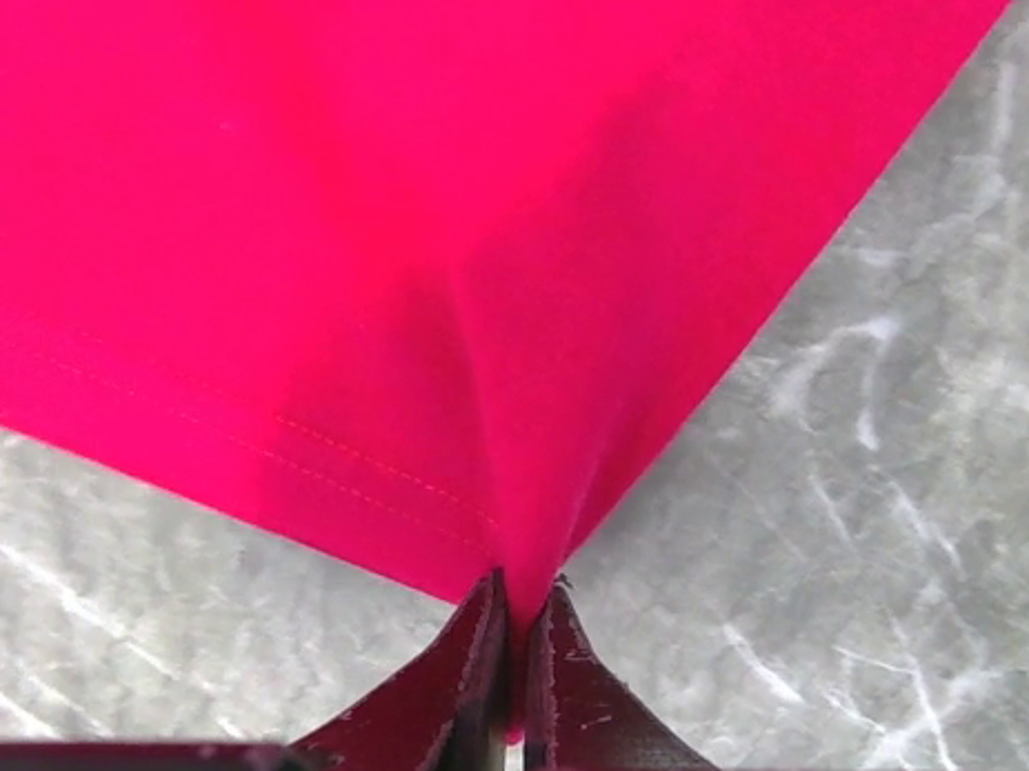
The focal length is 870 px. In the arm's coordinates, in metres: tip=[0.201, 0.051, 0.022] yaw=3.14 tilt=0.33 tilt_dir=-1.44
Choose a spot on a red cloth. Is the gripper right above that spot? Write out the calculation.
Red cloth: pixel (378, 254)
Going straight down, the gripper lands at: (535, 543)
Offset right in the picture ≈ -0.024 m
Offset up in the picture ≈ 0.055 m
Picture right, in the arm's axes = (cos(yaw), sin(yaw)) = (cos(3.14), sin(3.14)) = (-1.000, 0.002)
Picture up, in the arm's axes = (-sin(yaw), cos(yaw)) = (-0.002, -1.000)
Move = offset right · picture right + offset up · picture up = -0.024 · (-1.000, 0.002) + 0.055 · (-0.002, -1.000) = (0.024, -0.055) m
Goal = tip + move = (0.201, 0.051) + (0.024, -0.055) = (0.225, -0.004) m
Distance to move = √(0.024² + (-0.055)²) = 0.060 m
Lined up (within 0.02 m)? 0.060 ≥ 0.02, so no
